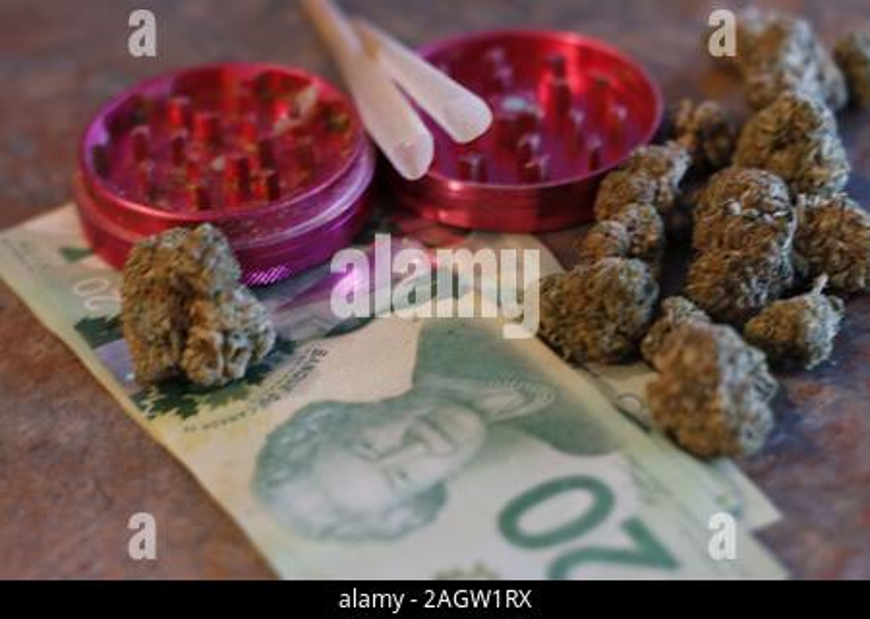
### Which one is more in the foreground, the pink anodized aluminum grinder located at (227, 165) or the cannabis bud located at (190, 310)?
cannabis bud

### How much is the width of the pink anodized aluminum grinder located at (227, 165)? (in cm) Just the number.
5.5

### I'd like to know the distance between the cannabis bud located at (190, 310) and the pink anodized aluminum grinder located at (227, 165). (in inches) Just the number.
2.1

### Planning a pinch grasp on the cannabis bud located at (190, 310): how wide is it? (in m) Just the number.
0.027

